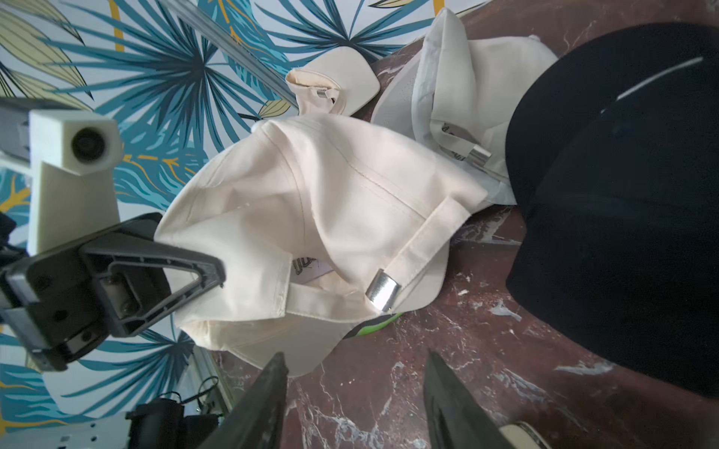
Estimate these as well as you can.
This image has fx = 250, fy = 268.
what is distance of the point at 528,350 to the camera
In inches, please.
8.2 inches
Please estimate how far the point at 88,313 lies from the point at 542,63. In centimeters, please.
41.4 centimeters
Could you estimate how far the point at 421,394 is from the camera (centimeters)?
25.4 centimeters
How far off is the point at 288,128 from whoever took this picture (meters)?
0.181 meters
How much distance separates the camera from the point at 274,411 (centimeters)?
8.0 centimeters
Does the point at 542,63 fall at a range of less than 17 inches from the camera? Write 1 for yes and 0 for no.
1
